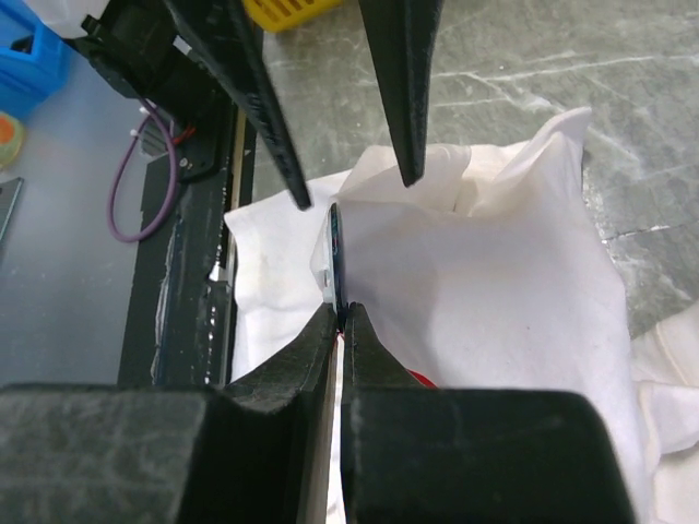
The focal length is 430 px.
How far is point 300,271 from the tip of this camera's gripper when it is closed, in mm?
212

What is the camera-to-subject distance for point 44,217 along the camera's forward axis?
59.4cm

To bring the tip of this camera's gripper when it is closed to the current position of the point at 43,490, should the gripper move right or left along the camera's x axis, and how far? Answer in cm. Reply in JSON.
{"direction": "left", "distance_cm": 1.7}

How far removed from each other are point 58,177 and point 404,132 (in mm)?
662

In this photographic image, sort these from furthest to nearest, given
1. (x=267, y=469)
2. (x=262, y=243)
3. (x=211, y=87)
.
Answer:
1. (x=211, y=87)
2. (x=262, y=243)
3. (x=267, y=469)

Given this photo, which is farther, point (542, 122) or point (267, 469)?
point (542, 122)

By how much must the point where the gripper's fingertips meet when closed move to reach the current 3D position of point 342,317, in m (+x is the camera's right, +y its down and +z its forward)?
(0.001, -0.001, -0.020)

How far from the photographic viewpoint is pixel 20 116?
2.380 ft

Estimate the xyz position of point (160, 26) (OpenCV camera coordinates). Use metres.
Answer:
(-0.183, -0.216, 0.392)

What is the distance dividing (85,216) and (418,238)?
0.526 metres

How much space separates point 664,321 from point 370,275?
0.165 meters

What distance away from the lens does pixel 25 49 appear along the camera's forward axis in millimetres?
718

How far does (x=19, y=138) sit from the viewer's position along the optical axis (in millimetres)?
705

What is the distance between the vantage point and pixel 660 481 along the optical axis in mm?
190

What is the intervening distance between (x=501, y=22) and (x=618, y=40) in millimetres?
92

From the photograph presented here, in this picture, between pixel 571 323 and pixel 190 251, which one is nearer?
pixel 571 323

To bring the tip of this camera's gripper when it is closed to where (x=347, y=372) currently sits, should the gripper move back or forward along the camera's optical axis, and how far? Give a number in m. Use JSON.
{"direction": "back", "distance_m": 0.062}

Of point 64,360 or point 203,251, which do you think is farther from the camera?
point 64,360

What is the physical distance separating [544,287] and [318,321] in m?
0.091

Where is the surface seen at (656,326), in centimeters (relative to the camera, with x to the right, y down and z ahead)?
(15.3, 3.4, 21.8)

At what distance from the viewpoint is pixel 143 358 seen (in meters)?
0.408

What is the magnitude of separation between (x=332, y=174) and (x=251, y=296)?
0.419 ft

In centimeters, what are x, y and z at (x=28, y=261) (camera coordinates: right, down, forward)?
(-44.5, 0.2, 57.4)

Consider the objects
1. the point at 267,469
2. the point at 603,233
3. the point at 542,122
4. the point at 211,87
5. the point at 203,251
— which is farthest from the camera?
the point at 211,87

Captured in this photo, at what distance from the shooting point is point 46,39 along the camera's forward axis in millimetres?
677

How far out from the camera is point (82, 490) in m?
0.030

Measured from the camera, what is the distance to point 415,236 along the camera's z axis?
0.172m
